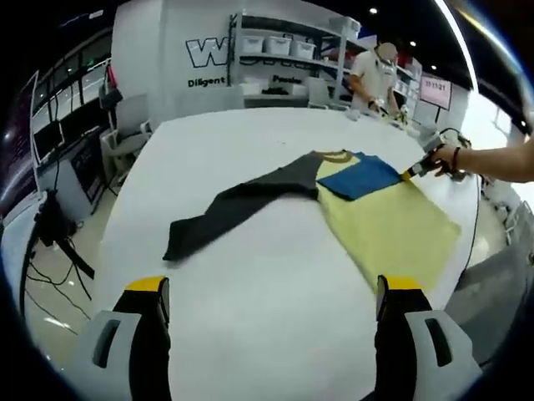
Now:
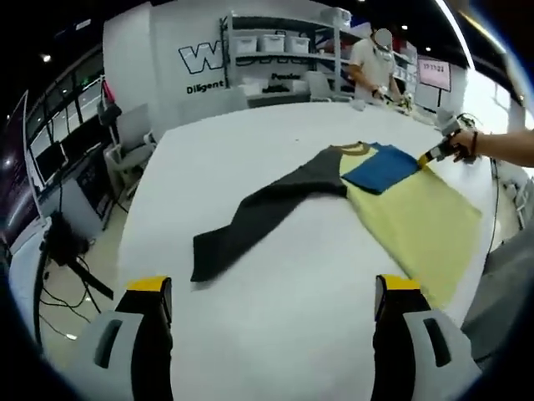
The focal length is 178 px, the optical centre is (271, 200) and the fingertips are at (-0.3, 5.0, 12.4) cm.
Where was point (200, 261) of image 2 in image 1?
[173, 243]
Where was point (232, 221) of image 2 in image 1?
[206, 211]
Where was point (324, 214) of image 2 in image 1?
[293, 213]
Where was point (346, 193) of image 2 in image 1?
[317, 196]
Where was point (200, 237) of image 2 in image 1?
[176, 224]
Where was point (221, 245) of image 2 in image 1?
[191, 230]
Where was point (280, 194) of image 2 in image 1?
[255, 191]
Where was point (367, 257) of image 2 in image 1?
[331, 260]
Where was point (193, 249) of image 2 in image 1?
[169, 233]
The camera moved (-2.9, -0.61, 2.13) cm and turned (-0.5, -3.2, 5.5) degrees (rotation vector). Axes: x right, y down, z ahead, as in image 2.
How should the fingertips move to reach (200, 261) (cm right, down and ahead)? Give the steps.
Same point in image 1: (173, 243)
Lens distortion: too large to triangulate
Depth by eye ≈ 21.0 cm
Right of the camera ≈ -9.2 cm
Down from the camera ≈ 7.9 cm
From the fingertips = (right, down, depth) - fingertips = (-9.2, 7.9, 21.0) - (-0.3, 5.0, 12.4) = (-8.9, 2.9, 8.6) cm
Between the fingers? no
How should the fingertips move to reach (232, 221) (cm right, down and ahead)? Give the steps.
Same point in image 1: (206, 211)
Lens distortion: too large to triangulate
Depth by eye ≈ 26.0 cm
Right of the camera = (x - centre x) · depth / focal length = (232 - 271) · 26.0 / 178 = -5.7 cm
Down from the camera = (y - centre y) · depth / focal length = (221 - 200) · 26.0 / 178 = 3.1 cm
From the fingertips = (right, down, depth) - fingertips = (-5.7, 3.1, 26.0) - (-0.3, 5.0, 12.4) = (-5.4, -1.9, 13.6) cm
Between the fingers? no
